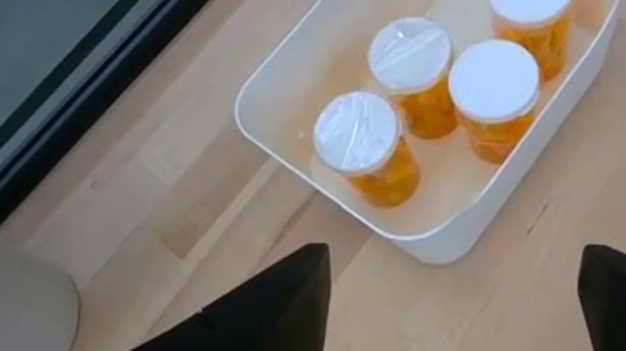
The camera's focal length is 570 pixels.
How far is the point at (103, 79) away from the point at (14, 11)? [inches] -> Somewhere around 74.6 in.
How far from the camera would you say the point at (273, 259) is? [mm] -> About 364 mm.
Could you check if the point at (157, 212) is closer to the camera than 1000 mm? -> Yep.
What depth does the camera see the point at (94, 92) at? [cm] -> Roughly 46.0 cm from the viewpoint.
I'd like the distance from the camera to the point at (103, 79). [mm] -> The point at (103, 79) sits about 460 mm away.
